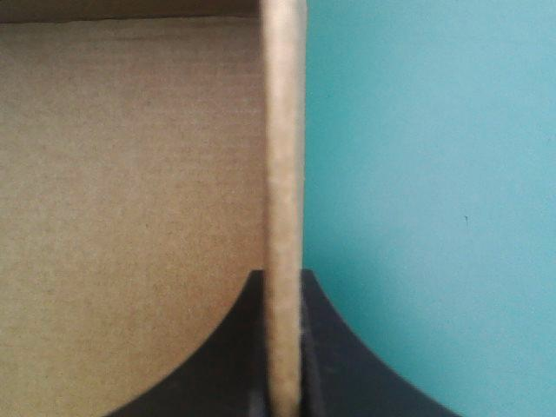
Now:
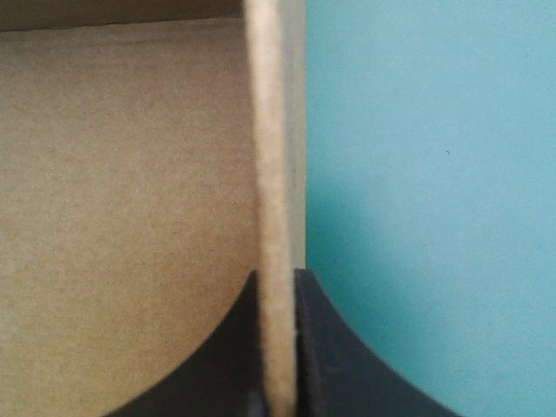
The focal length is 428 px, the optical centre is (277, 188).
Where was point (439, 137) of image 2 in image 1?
[459, 202]
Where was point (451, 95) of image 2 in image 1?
[475, 166]
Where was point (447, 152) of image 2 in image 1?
[466, 217]
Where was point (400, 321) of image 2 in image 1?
[402, 366]
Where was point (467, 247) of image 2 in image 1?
[474, 307]
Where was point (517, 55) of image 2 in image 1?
[540, 139]
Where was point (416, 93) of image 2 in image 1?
[444, 160]
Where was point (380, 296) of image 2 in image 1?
[387, 340]
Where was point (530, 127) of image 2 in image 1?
[545, 205]
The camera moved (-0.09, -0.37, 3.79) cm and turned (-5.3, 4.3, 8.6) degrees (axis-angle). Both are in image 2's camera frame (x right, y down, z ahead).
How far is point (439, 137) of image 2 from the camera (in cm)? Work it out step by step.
In image 1: (459, 202)
Lens distortion: small
Corrected for the turn = (459, 202) rotated by (5.3, -4.3, -8.6) degrees = (420, 138)
Parallax in x = 420 − 439 = -19 px
Pixels from centre = 420 − 277 = 143 px
Depth = (focal length × move right − pixels from centre × move ahead) ÷ parallax = (428 × (-0.09) − 143 × 3.79) ÷ (-19) = (-38.52 − 541.97) ÷ (-19) = -580.49 ÷ (-19) = 30.6 cm
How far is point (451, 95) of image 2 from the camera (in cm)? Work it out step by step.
In image 1: (475, 166)
Lens distortion: small
Corrected for the turn = (475, 166) rotated by (5.3, -4.3, -8.6) degrees = (431, 101)
Parallax in x = 431 − 451 = -20 px
Pixels from centre = 431 − 277 = 154 px
Depth = (focal length × move right − pixels from centre × move ahead) ÷ parallax = (428 × (-0.09) − 154 × 3.79) ÷ (-20) = (-38.52 − 583.66) ÷ (-20) = -622.18 ÷ (-20) = 31.1 cm
